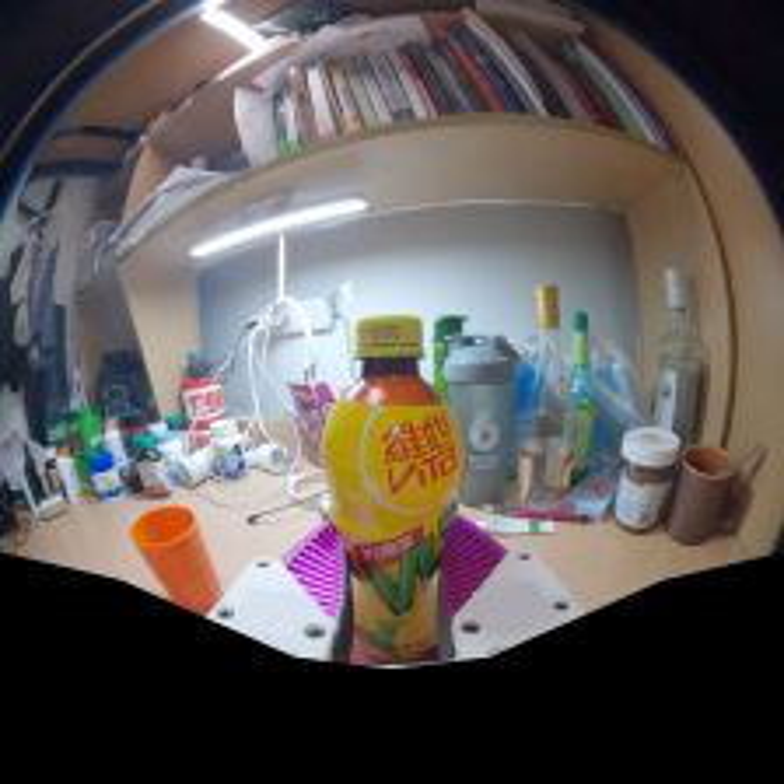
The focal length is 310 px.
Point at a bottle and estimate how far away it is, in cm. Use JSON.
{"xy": [393, 481], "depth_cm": 9.0}
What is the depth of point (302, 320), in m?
0.435
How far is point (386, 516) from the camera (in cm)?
9.3
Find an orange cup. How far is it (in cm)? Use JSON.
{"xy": [176, 554], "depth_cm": 16.9}
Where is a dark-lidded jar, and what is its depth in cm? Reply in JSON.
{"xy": [645, 477], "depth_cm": 23.7}
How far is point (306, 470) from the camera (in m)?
0.533
